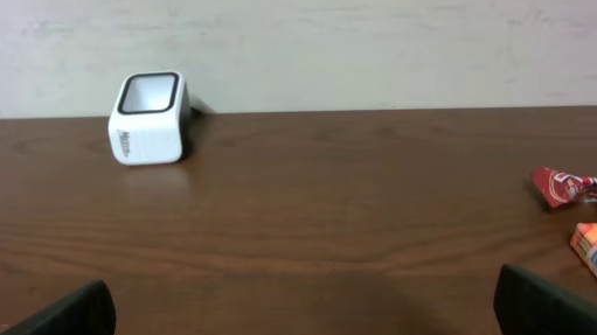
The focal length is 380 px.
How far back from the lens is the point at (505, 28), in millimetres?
541
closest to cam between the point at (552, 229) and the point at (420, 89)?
point at (552, 229)
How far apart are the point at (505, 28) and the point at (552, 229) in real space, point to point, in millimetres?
322
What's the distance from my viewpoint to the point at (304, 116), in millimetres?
602
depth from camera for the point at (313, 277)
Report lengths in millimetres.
318
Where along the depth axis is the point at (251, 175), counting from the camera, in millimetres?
457
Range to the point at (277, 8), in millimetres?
538
